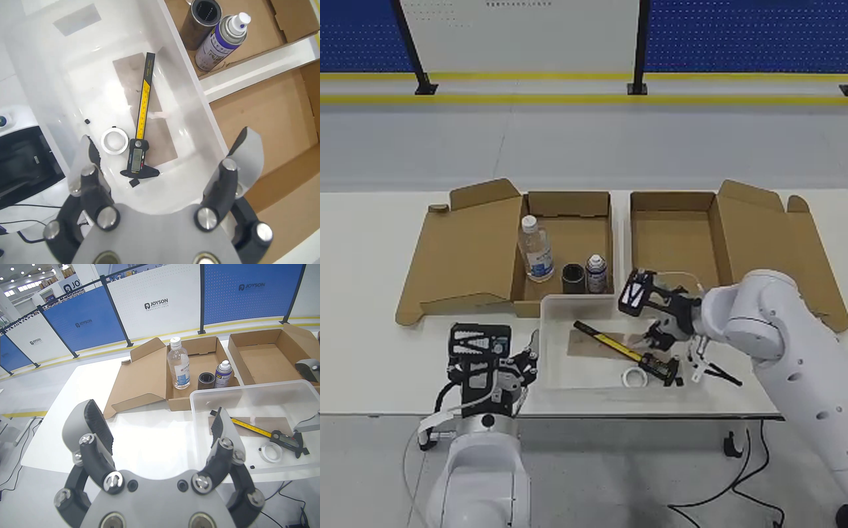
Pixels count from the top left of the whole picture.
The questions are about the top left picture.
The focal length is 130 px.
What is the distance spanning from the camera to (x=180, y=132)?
0.859ft

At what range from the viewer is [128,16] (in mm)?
235

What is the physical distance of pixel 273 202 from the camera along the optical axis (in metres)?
0.23

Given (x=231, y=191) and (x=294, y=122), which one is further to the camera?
(x=294, y=122)

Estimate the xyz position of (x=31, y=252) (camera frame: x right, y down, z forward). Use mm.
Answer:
(-903, 849, 808)

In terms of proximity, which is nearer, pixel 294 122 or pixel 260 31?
pixel 260 31

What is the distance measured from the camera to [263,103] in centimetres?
28.2

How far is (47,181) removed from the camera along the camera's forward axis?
0.65 m

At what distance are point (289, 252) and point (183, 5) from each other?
2.206 feet

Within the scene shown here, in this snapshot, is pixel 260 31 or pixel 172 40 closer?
pixel 172 40

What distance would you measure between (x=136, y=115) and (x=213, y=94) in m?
0.16

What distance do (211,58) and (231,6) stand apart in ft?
0.55

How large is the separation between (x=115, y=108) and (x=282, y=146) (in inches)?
14.96

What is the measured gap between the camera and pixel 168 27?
157 millimetres

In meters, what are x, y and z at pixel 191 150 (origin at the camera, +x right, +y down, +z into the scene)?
(0.064, 0.038, 0.267)

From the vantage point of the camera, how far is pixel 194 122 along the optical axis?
219 millimetres

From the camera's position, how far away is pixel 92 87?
0.24m
